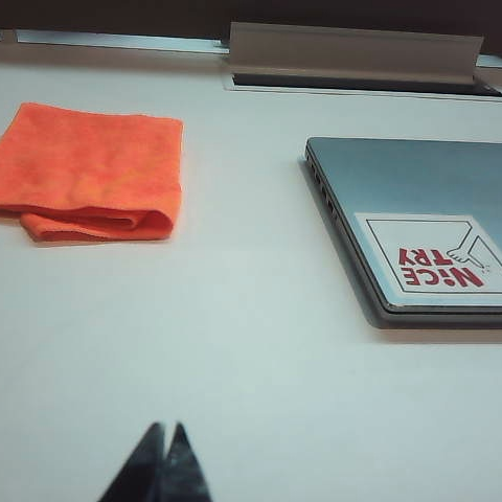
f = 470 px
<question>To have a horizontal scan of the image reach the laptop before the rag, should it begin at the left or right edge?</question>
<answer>Right.</answer>
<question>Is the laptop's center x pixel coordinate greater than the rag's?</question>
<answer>Yes.</answer>
